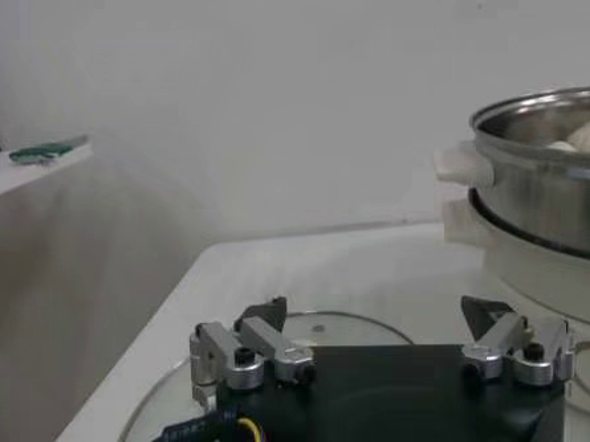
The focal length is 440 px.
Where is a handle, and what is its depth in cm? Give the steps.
Location: (462, 166)
Edges: (434, 164), (491, 164)
Apparent size = 491 - 434 = 57 px
Actual size ≈ 4.7 cm
Distance = focal length × actual size / apparent size = 440 × 4.7 / 57 = 36.3 cm
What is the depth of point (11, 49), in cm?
65.8
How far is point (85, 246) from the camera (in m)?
0.78
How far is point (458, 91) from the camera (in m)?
0.65
